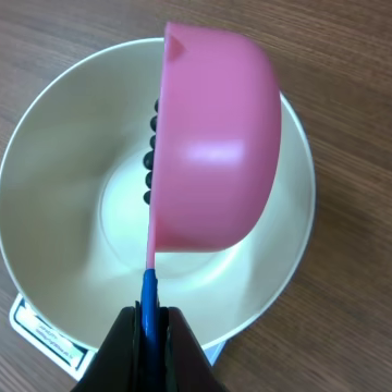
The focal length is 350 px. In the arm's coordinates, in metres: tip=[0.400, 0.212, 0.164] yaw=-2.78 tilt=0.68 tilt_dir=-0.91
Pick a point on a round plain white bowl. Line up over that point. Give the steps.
Round plain white bowl: at (47, 184)
Going straight down, the gripper lands at: (200, 296)
Error right in the picture ~ -0.097 m
Error up in the picture ~ 0.070 m
Picture right, in the arm's axes = (cos(yaw), sin(yaw)) = (cos(-2.78), sin(-2.78)) = (-0.935, -0.354)
Picture up, in the arm's axes = (-sin(yaw), cos(yaw)) = (0.354, -0.935)
Move = error right * picture right + error up * picture up = -0.097 * (-0.935, -0.354) + 0.070 * (0.354, -0.935) = (0.115, -0.031) m
Target = tip + move = (0.400, 0.212) + (0.115, -0.031) = (0.515, 0.181) m
Distance to move = sqrt(0.115**2 + (-0.031)**2) = 0.119 m
Already lined up (within 0.02 m)? 0.119 >= 0.02, so no
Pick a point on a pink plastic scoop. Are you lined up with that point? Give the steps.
Pink plastic scoop: at (216, 152)
Going straight down, the gripper lands at: (200, 296)
Error right in the picture ~ 0.019 m
Error up in the picture ~ 0.045 m
Picture right, in the arm's axes = (cos(yaw), sin(yaw)) = (cos(-2.78), sin(-2.78)) = (-0.935, -0.354)
Picture up, in the arm's axes = (-sin(yaw), cos(yaw)) = (0.354, -0.935)
Move = error right * picture right + error up * picture up = 0.019 * (-0.935, -0.354) + 0.045 * (0.354, -0.935) = (-0.002, -0.049) m
Target = tip + move = (0.400, 0.212) + (-0.002, -0.049) = (0.398, 0.163) m
Distance to move = sqrt((-0.002)**2 + (-0.049)**2) = 0.049 m
Lined up (within 0.02 m)? 0.049 >= 0.02, so no
